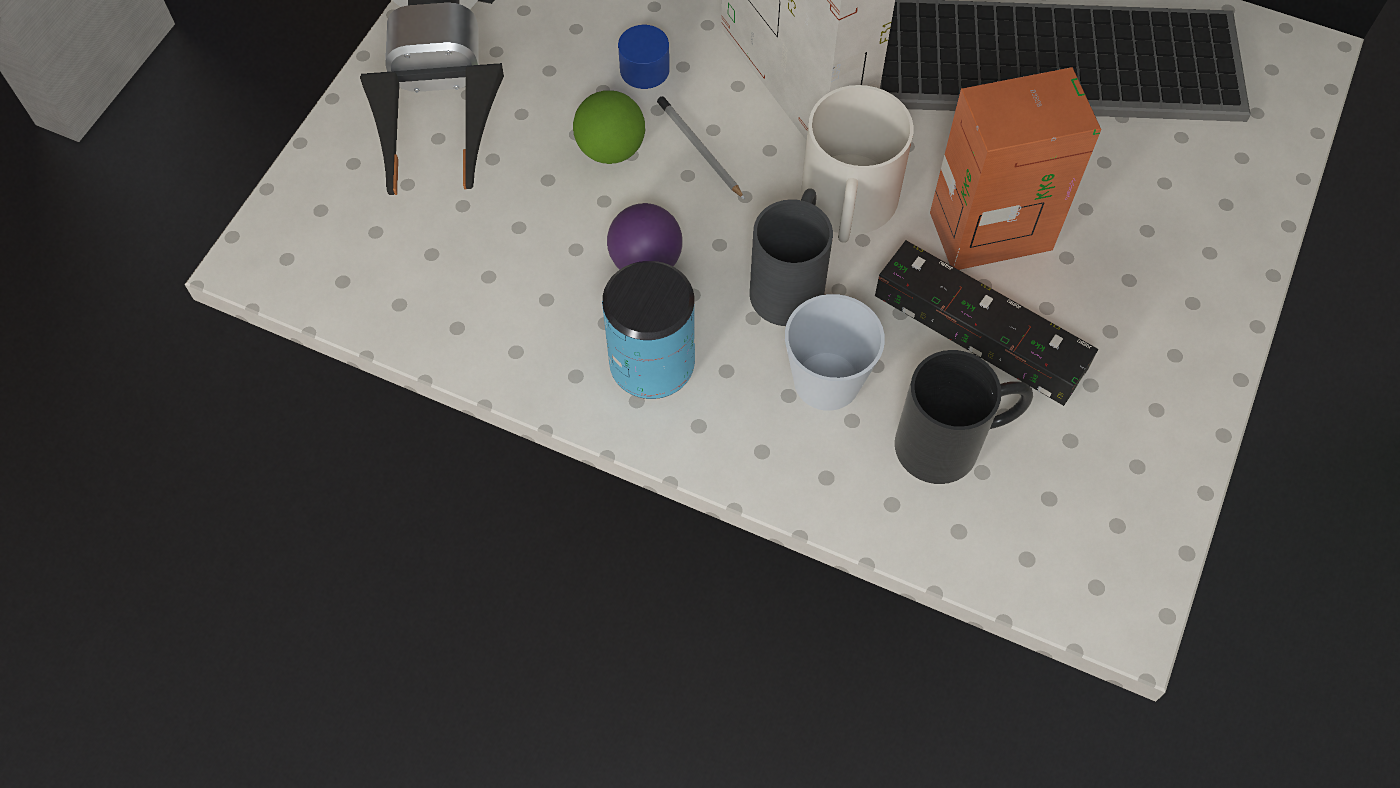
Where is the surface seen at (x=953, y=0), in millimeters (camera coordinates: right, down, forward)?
(254, -395, 1419)

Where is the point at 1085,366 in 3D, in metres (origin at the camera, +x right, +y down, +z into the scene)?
(0.323, -0.023, 1.183)

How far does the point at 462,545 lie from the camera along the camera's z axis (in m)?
2.157

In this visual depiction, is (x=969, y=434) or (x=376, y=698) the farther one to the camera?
(x=376, y=698)

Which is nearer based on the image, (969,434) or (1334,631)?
(969,434)

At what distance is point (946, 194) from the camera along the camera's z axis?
123.9 cm

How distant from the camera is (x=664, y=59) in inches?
52.91

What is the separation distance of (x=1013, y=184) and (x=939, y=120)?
20.5 cm

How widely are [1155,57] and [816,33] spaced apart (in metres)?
0.376

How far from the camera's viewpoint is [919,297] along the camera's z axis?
121.5cm

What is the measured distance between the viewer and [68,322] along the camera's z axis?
2.338 m

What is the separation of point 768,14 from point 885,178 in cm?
19.6

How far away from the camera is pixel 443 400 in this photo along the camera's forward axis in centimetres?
123.2

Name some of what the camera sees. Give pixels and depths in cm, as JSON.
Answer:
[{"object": "cylinder", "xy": [644, 56], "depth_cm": 133.7}, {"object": "keyboard", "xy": [1086, 38], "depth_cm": 137.8}]

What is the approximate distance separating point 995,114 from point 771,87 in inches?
11.34

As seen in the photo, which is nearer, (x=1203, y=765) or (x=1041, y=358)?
(x=1041, y=358)

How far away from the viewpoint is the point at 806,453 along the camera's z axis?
118.7cm

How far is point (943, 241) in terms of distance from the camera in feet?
4.188
